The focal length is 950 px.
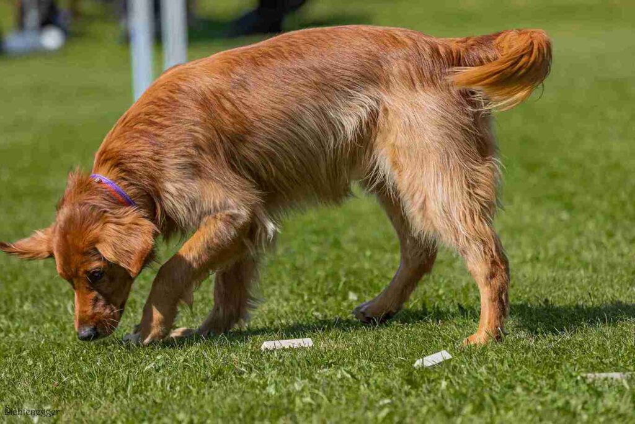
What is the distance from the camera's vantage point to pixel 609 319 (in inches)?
211

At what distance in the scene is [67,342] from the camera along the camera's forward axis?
5809 millimetres

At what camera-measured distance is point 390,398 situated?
13.3 ft

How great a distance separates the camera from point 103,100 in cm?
2333

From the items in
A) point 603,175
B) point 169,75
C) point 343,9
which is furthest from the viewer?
point 343,9

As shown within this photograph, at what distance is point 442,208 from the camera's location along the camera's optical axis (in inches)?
206

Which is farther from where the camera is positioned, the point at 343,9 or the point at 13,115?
the point at 343,9

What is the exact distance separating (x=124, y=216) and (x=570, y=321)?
2.59 metres

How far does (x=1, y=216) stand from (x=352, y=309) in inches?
238

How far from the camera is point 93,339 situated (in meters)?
5.42

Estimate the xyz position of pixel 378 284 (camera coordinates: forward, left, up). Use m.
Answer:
(6.93, -0.45, -0.53)

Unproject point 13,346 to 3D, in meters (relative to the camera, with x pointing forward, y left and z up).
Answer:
(5.82, 1.86, -0.83)

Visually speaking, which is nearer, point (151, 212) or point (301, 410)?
point (301, 410)

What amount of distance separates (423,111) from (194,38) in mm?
37192

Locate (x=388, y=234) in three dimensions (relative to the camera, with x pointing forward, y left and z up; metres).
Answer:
(9.01, -0.67, -0.22)

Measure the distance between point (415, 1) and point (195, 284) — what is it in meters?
43.4

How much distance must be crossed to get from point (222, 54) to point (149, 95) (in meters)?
0.50

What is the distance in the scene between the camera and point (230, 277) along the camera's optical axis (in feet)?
19.9

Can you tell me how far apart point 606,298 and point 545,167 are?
5868 mm

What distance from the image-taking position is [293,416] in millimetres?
3918

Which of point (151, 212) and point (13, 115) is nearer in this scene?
point (151, 212)

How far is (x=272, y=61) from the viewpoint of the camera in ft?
17.9

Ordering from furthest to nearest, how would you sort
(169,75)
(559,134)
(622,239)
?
(559,134), (622,239), (169,75)
